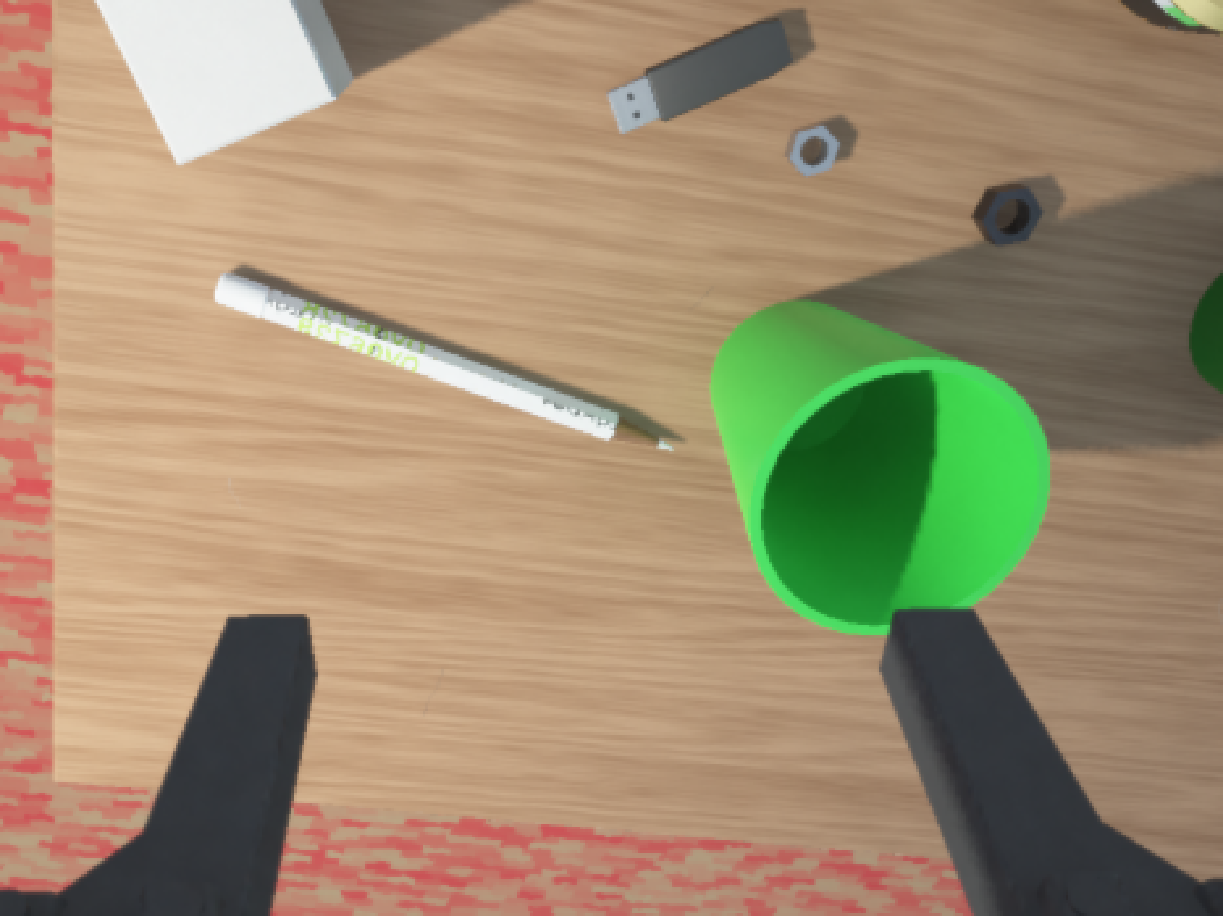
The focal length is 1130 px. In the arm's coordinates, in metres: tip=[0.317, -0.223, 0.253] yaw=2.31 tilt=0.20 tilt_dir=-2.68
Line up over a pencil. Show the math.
Pencil: at (426, 360)
Spot straight below the gripper: (504, 245)
Error right in the image ≈ -0.025 m
Error up in the image ≈ -0.033 m
Image right, in the arm's axes = (cos(yaw), sin(yaw)) = (cos(2.31), sin(2.31)) = (-0.674, 0.739)
Image up, in the arm's axes = (-sin(yaw), cos(yaw)) = (-0.739, -0.674)
Move = error right × image right + error up × image up = -0.025 × (-0.674, 0.739) + (-0.033) × (-0.739, -0.674) = (0.041, 0.004) m
Target = tip + move = (0.317, -0.223) + (0.041, 0.004) = (0.358, -0.219) m
Distance to move = √(0.041² + 0.004²) = 0.041 m
Lined up already (within 0.02 m)? 0.041 ≥ 0.02, so no
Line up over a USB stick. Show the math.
USB stick: at (702, 74)
Spot straight below the gripper: (504, 245)
Error right in the image ≈ 0.056 m
Error up in the image ≈ 0.048 m
Image right, in the arm's axes = (cos(yaw), sin(yaw)) = (cos(2.31), sin(2.31)) = (-0.674, 0.739)
Image up, in the arm's axes = (-sin(yaw), cos(yaw)) = (-0.739, -0.674)
Move = error right × image right + error up × image up = 0.056 × (-0.674, 0.739) + 0.048 × (-0.739, -0.674) = (-0.073, 0.009) m
Target = tip + move = (0.317, -0.223) + (-0.073, 0.009) = (0.244, -0.214) m
Distance to move = √((-0.073)² + 0.009²) = 0.074 m
Lined up already (within 0.02 m)? 0.074 ≥ 0.02, so no
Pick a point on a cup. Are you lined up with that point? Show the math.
Cup: at (875, 465)
Spot straight below the gripper: (504, 245)
Error right in the image ≈ 0.111 m
Error up in the image ≈ -0.064 m
Image right, in the arm's axes = (cos(yaw), sin(yaw)) = (cos(2.31), sin(2.31)) = (-0.674, 0.739)
Image up, in the arm's axes = (-sin(yaw), cos(yaw)) = (-0.739, -0.674)
Move = error right × image right + error up × image up = 0.111 × (-0.674, 0.739) + (-0.064) × (-0.739, -0.674) = (-0.028, 0.125) m
Target = tip + move = (0.317, -0.223) + (-0.028, 0.125) = (0.289, -0.098) m
Distance to move = √((-0.028)² + 0.125²) = 0.128 m
Lined up (within 0.02 m)? 0.128 ≥ 0.02, so no
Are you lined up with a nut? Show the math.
Nut: at (825, 153)
Spot straight below the gripper: (504, 245)
Error right in the image ≈ 0.094 m
Error up in the image ≈ 0.026 m
Image right, in the arm's axes = (cos(yaw), sin(yaw)) = (cos(2.31), sin(2.31)) = (-0.674, 0.739)
Image up, in the arm's axes = (-sin(yaw), cos(yaw)) = (-0.739, -0.674)
Move = error right × image right + error up × image up = 0.094 × (-0.674, 0.739) + 0.026 × (-0.739, -0.674) = (-0.083, 0.052) m
Target = tip + move = (0.317, -0.223) + (-0.083, 0.052) = (0.234, -0.171) m
Distance to move = √((-0.083)² + 0.052²) = 0.098 m
Lined up (within 0.02 m)? 0.098 ≥ 0.02, so no
